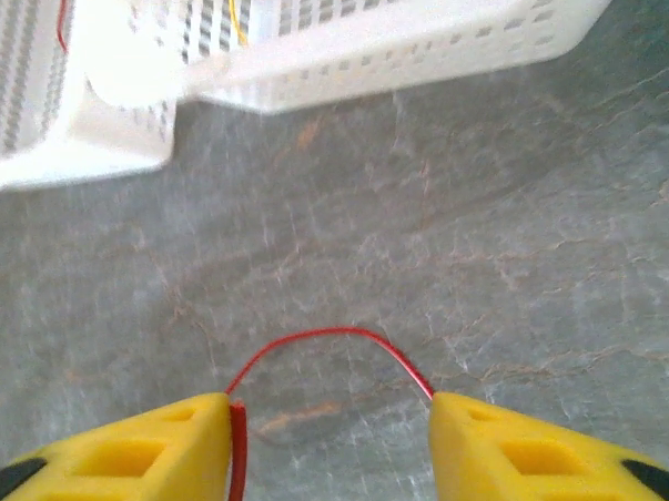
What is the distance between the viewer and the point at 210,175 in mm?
311

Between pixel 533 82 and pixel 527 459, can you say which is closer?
pixel 527 459

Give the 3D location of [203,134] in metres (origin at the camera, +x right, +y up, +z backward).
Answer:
(-0.097, 0.086, -0.320)

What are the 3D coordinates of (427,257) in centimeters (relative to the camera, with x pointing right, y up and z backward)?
(5.0, -0.4, -23.3)

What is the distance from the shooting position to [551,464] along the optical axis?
7.1 centimetres

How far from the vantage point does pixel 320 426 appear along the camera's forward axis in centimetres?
24.4

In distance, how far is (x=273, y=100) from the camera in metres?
0.252

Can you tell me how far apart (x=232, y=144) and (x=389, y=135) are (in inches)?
4.61

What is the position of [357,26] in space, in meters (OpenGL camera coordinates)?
(0.008, 0.077, -0.149)

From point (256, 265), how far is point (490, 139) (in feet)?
0.518

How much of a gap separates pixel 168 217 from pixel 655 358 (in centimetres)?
30.4

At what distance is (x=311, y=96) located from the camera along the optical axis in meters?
0.253

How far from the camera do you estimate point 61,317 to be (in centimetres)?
36.0

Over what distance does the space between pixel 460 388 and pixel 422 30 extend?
0.533ft

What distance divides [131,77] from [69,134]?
0.050 m

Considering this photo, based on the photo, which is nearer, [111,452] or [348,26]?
[111,452]

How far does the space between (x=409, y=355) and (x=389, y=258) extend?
5.3 cm

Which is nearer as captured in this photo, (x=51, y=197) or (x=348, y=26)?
(x=348, y=26)

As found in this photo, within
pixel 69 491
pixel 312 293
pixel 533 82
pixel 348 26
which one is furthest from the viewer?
pixel 312 293

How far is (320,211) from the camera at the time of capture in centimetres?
26.6

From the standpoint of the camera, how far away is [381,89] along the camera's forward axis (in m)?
0.251

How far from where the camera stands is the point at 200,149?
319 mm

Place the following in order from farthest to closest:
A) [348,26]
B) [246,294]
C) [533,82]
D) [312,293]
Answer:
1. [246,294]
2. [312,293]
3. [533,82]
4. [348,26]
